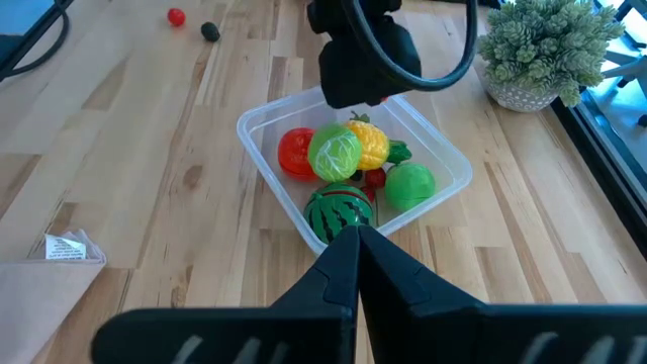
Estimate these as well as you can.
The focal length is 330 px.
Q: What's the actual width across the green fruit seen at <336, 146>?
A: 0.047 metres.
Q: Judging from the image, how far is the green fruit seen at <336, 146> from the striped melon ball seen at <338, 207>?
A: 0.054 metres.
Q: What is the distance between the camera and the green fruit seen at <336, 146>?
A: 0.285 metres.
